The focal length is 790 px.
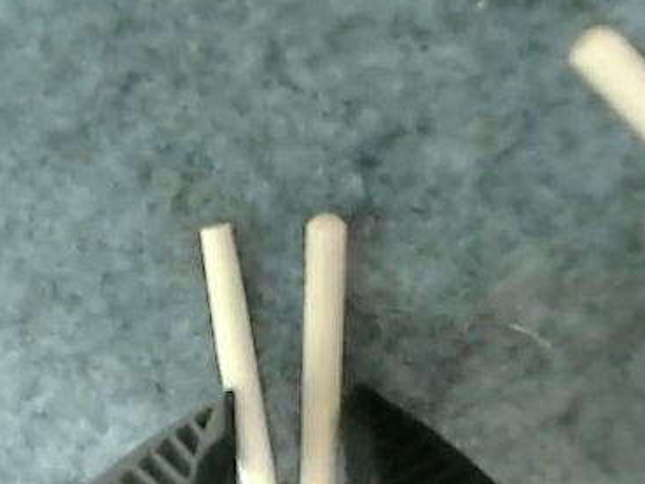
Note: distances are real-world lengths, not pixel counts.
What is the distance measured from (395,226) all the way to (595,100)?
3.1 cm

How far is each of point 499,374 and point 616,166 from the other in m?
0.034

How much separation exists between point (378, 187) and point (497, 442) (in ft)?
0.143

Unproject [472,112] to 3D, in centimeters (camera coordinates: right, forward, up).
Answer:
(2.0, 10.7, 1.7)

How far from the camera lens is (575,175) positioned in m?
0.109

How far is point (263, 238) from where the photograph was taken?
112 millimetres

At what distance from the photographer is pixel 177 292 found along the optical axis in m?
0.115

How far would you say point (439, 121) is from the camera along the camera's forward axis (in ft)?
0.351

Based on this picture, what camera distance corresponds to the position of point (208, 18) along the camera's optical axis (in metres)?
0.104

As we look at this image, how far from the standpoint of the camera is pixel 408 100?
10.6cm

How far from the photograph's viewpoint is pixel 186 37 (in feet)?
0.345

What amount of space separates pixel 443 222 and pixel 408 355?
21mm

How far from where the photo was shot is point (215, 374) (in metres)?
0.118

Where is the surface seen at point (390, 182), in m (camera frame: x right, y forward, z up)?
(0.009, 0.109, 0.008)

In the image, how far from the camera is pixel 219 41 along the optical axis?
0.345 feet

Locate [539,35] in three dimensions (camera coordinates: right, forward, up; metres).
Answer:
(0.028, 0.104, 0.026)

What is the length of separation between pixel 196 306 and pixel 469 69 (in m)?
0.050
